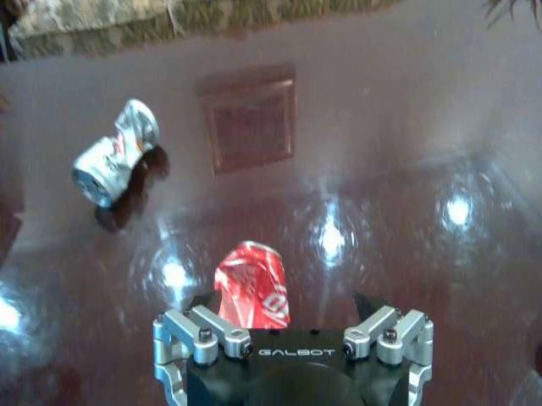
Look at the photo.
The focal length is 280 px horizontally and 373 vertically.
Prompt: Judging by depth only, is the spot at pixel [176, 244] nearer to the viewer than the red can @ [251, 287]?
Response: no

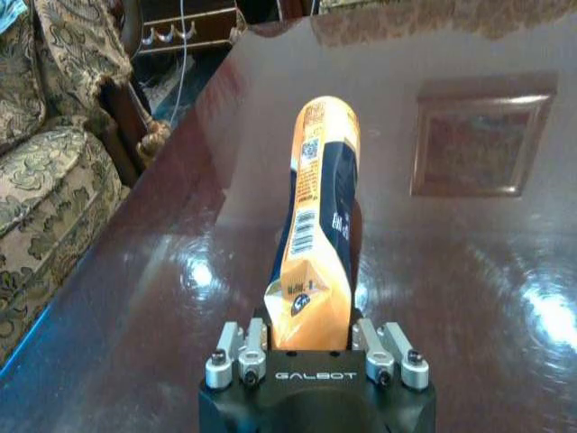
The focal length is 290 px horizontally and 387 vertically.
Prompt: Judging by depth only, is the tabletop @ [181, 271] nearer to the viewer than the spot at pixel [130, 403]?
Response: no

